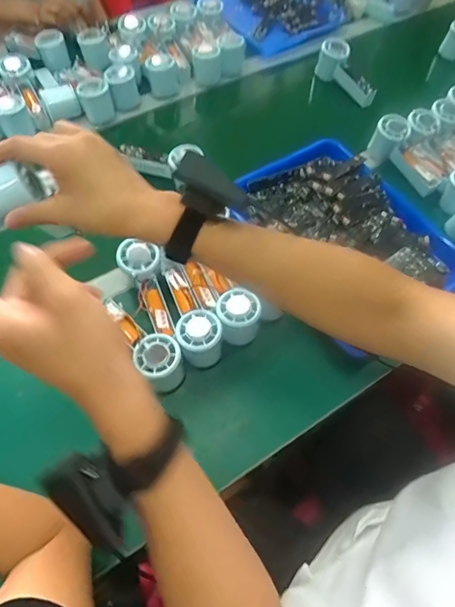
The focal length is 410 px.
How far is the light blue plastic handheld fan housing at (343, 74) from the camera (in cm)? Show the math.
Endpoints: (318, 53), (376, 91)
Real span ≈ 13.7 cm
Apparent span = √((376 − 318)² + (91 − 53)²) = 69 px
Distance from the camera = focal length × real span / apparent span = 410 × 13.7 / 69 = 81.4 cm
